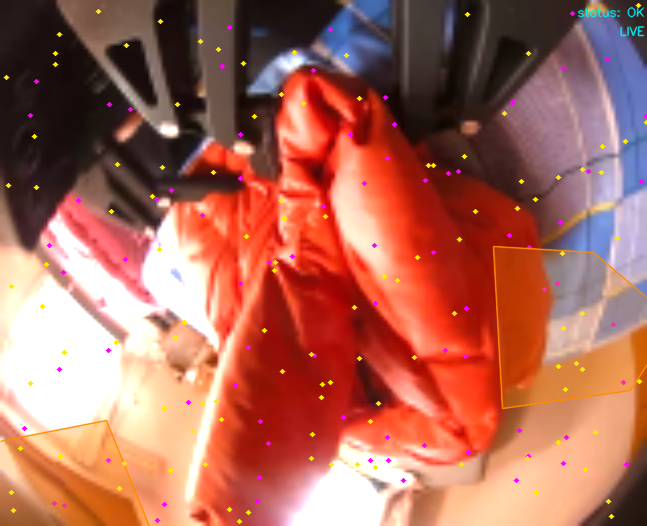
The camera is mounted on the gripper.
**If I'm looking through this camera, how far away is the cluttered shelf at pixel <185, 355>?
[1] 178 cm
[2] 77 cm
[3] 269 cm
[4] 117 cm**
[1] 178 cm

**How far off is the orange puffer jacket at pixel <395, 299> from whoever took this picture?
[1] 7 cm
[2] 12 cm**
[1] 7 cm

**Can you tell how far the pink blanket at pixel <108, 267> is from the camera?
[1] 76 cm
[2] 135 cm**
[1] 76 cm

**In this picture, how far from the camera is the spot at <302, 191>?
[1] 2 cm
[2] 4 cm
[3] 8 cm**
[3] 8 cm

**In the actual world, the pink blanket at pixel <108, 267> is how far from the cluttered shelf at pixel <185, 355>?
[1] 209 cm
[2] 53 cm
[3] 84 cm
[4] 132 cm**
[4] 132 cm

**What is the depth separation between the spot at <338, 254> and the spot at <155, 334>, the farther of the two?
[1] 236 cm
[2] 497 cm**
[1] 236 cm

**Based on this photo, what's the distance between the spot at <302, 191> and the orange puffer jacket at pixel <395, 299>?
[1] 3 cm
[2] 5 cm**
[2] 5 cm

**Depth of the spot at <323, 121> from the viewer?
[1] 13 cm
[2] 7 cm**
[2] 7 cm

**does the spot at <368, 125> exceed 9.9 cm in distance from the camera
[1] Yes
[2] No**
[2] No

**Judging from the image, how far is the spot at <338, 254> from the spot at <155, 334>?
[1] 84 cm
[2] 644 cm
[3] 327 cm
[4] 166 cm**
[3] 327 cm

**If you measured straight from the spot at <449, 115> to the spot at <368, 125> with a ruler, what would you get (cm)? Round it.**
3 cm.

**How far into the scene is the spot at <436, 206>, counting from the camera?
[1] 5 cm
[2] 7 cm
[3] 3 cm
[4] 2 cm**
[2] 7 cm

